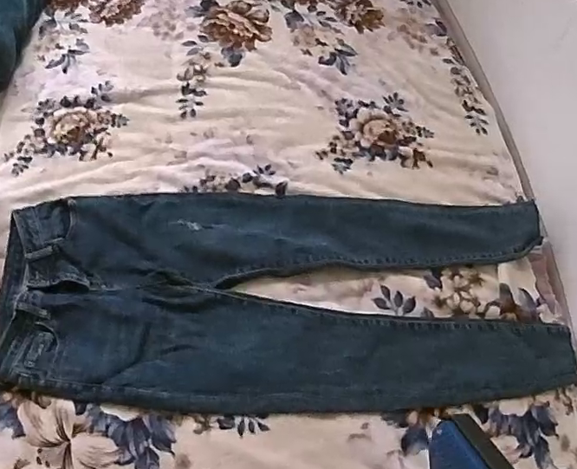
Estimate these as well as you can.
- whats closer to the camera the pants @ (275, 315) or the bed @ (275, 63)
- The pants.
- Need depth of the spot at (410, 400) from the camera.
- 711 millimeters.
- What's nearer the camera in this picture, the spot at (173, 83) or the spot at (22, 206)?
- The spot at (22, 206).
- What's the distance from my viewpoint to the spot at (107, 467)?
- 623 millimeters.
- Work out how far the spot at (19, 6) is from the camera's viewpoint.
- 984 millimeters.
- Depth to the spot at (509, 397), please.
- 730 millimeters.
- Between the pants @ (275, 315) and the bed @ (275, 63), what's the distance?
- 534 millimeters.
